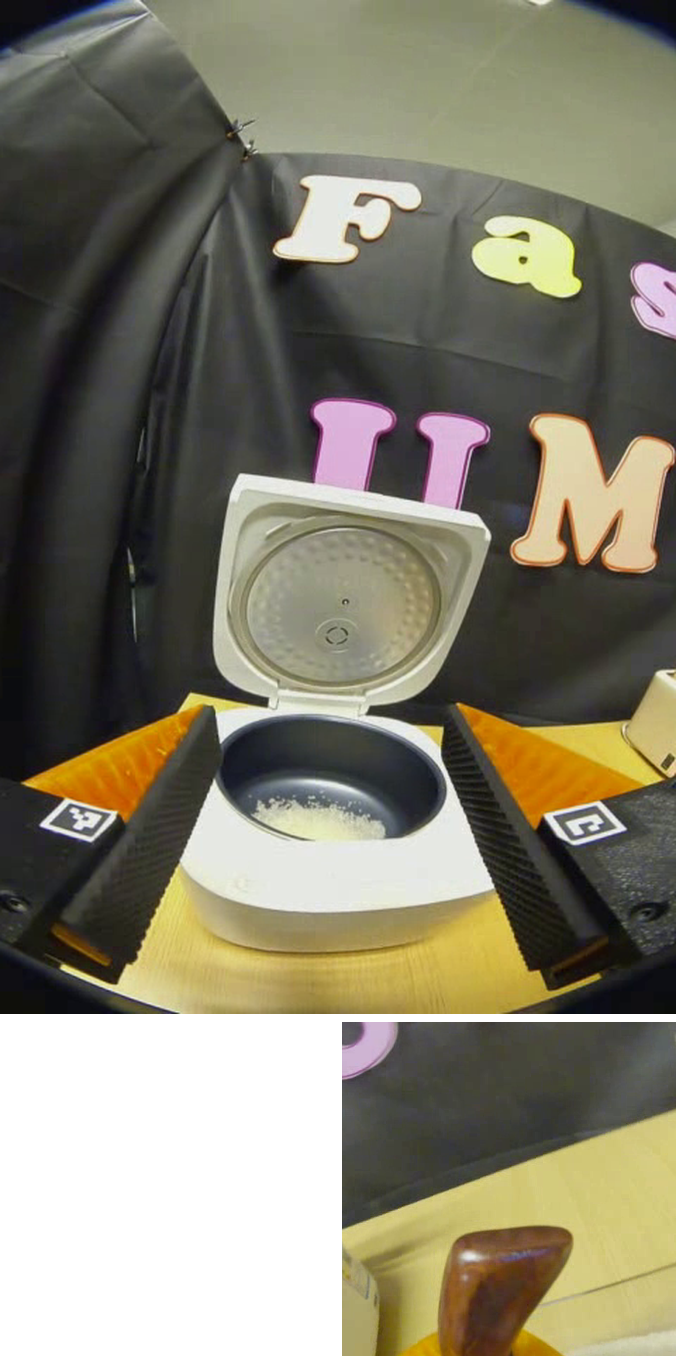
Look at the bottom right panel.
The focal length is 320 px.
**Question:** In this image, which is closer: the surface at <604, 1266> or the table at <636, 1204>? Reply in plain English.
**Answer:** Checking the surface at <604, 1266> against the table at <636, 1204>, the one with less depth is the surface at <604, 1266>.

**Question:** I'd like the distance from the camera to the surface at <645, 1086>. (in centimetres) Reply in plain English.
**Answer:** The distance between the lens and the surface at <645, 1086> is 59.0 cm.

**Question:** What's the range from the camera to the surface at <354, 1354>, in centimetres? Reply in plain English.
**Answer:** Measured from the camera, the surface at <354, 1354> is 24.2 cm away.

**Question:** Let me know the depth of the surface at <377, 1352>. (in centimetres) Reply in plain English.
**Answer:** The z-distance from the camera to the surface at <377, 1352> is 33.0 cm.

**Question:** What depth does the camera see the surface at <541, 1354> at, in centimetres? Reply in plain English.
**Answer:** From the lens, the surface at <541, 1354> is about 11.0 cm away.

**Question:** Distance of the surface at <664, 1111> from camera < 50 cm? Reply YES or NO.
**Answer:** NO

